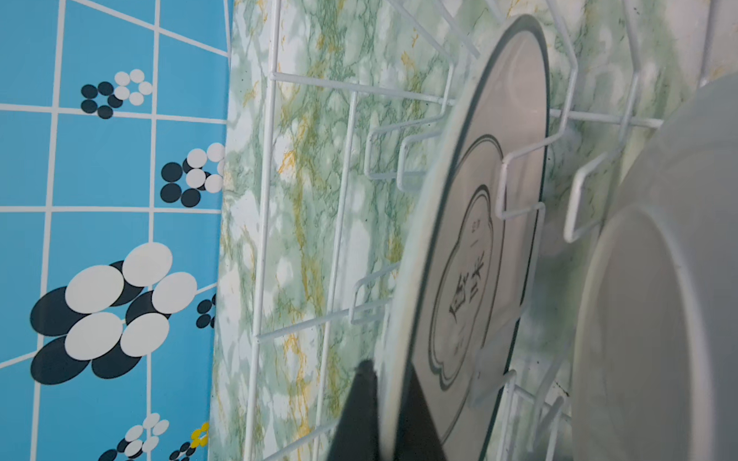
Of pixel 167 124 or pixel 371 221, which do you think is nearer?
pixel 371 221

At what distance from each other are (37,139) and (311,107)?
288 millimetres

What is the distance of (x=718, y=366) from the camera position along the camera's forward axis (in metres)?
0.077

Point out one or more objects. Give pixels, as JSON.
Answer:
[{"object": "upright plate", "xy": [477, 228]}]

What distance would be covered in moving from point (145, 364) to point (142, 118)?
312 mm

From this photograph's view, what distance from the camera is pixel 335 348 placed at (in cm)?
37.1

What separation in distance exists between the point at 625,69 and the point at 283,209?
320 millimetres

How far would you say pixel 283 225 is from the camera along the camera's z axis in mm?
405

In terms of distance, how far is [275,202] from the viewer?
1.343 feet

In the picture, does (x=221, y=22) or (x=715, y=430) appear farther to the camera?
(x=221, y=22)

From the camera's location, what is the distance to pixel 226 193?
0.483 meters

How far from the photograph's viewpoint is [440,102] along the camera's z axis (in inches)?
9.79

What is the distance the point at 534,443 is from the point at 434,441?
0.207 metres

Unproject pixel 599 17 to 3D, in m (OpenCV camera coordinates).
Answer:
(0.123, -0.105, 0.178)

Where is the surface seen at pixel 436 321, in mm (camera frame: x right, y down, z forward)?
(22, 26, 123)

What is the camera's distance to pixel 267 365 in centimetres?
46.2

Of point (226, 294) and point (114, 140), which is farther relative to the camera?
point (226, 294)

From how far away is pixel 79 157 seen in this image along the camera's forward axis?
41.4 centimetres
